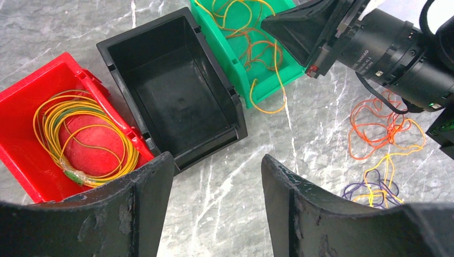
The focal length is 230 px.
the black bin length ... 18.3 centimeters
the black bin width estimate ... 11.6 centimeters
